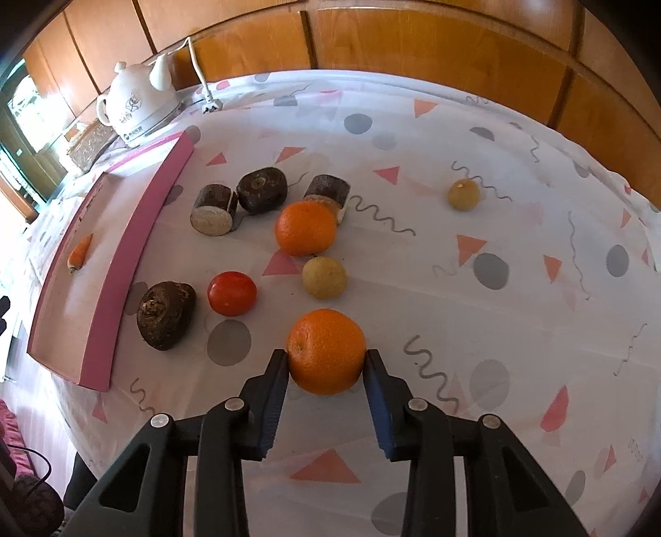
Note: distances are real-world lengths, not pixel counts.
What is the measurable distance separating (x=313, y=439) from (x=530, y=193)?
263 millimetres

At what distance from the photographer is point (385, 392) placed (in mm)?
81

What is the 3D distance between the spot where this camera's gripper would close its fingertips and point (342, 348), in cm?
2.8

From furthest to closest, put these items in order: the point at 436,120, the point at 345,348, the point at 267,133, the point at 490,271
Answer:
the point at 267,133 > the point at 436,120 > the point at 490,271 > the point at 345,348

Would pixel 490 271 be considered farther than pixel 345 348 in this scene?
Yes

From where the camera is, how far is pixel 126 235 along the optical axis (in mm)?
162

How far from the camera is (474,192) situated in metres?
0.163

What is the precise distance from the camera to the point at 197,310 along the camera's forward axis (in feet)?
0.522

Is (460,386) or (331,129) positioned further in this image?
(331,129)

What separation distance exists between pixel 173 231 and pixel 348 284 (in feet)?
0.535

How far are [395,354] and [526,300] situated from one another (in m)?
0.107

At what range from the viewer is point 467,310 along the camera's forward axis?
0.468 ft

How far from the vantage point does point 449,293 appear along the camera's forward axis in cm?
14.9

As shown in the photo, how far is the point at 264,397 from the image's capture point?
0.079 meters

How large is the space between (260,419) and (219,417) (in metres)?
0.013

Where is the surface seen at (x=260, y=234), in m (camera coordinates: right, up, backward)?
(-0.048, 0.040, -0.183)

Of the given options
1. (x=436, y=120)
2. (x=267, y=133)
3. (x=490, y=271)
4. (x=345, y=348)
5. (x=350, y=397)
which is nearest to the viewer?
(x=345, y=348)

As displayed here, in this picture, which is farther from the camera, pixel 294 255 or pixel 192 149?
pixel 192 149

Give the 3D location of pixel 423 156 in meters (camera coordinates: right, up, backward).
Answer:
(0.095, 0.127, -0.209)

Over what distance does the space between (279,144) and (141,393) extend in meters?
0.262

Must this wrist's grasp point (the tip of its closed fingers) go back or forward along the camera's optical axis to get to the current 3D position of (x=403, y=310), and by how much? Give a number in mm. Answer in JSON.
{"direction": "forward", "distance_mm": 19}

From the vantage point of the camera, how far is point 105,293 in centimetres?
14.0

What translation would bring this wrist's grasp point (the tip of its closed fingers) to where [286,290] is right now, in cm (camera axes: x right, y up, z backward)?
(-2.6, 3.5, -3.2)

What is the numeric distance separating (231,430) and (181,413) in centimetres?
9.6

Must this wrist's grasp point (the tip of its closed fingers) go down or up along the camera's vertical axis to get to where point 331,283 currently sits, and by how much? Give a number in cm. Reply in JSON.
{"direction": "up", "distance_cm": 3.9}

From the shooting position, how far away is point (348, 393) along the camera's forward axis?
129 mm

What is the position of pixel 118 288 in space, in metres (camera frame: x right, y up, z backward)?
(-0.166, 0.000, -0.155)
